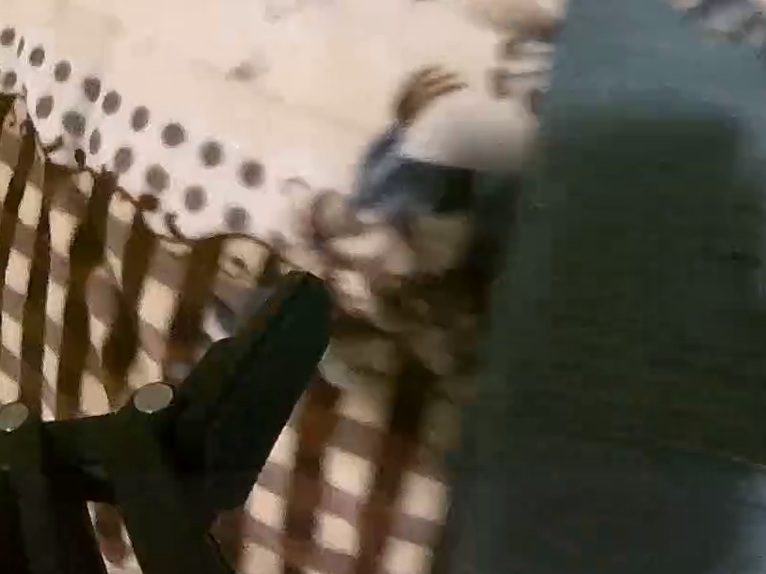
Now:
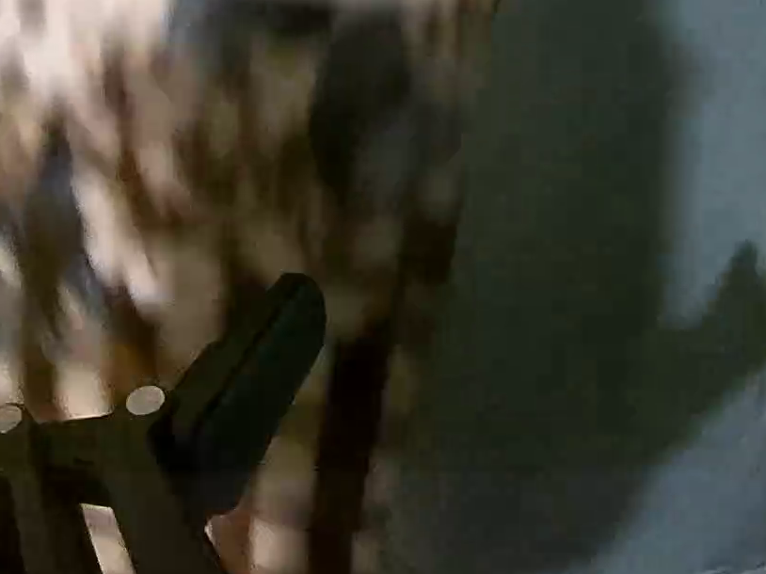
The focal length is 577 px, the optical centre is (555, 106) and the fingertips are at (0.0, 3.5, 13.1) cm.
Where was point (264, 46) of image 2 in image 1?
[428, 199]
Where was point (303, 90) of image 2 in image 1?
[464, 235]
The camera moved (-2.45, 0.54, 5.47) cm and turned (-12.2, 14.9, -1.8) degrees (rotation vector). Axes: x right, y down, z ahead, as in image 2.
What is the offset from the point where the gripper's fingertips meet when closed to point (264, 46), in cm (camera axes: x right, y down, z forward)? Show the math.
In image 1: (428, 199)
Lens distortion: too large to triangulate
Estimated depth ≈ 12.0 cm
Right of the camera ≈ -6.7 cm
Down from the camera ≈ -1.4 cm
Offset = (right, down, depth) - fingertips = (-6.7, -1.4, 12.0) - (0.0, 3.5, 13.1) = (-6.7, -4.9, -1.1) cm
Between the fingers? no
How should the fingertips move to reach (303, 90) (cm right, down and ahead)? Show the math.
In image 1: (464, 235)
Lens distortion: too large to triangulate
Estimated depth ≈ 12.3 cm
Right of the camera ≈ -5.8 cm
Down from the camera ≈ -0.4 cm
Offset = (right, down, depth) - fingertips = (-5.8, -0.4, 12.3) - (0.0, 3.5, 13.1) = (-5.8, -3.9, -0.8) cm
Between the fingers? no
